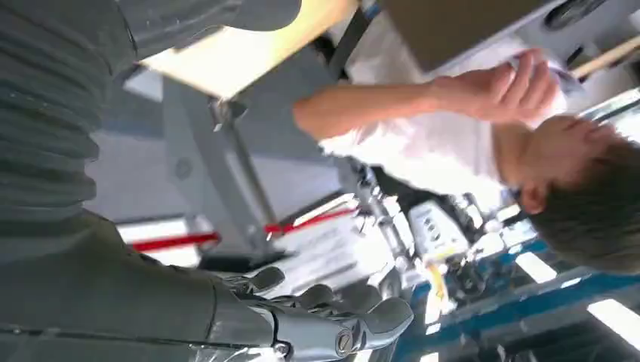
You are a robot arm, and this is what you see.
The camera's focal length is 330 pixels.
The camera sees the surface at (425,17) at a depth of 20 centimetres.
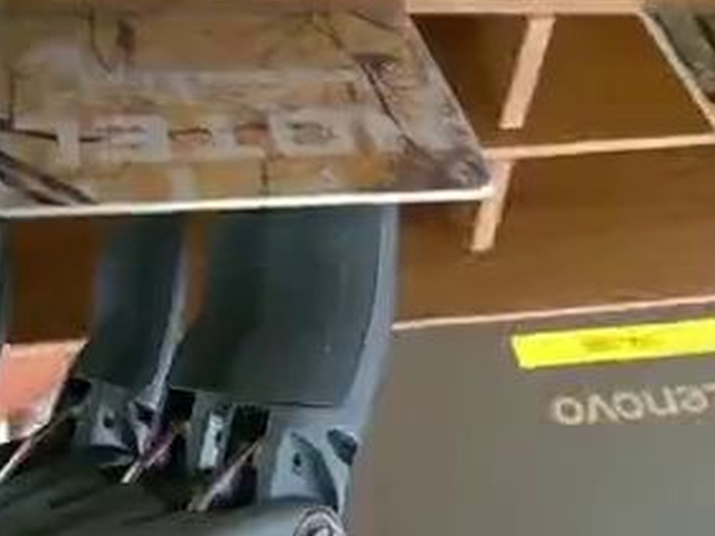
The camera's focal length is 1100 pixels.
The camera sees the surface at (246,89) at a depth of 12 centimetres.
